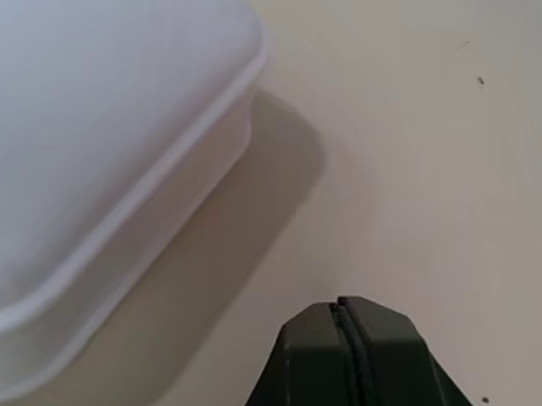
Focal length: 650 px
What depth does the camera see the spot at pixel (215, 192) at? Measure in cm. Depth: 13.4cm.
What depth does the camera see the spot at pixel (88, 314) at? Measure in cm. Depth: 10.7cm.
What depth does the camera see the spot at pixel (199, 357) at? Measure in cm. Depth: 11.1cm.
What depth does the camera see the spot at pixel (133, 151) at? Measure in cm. Depth: 9.8cm.
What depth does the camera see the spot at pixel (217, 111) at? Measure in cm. Depth: 11.2cm.
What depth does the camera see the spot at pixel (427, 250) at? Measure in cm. Depth: 13.0cm.
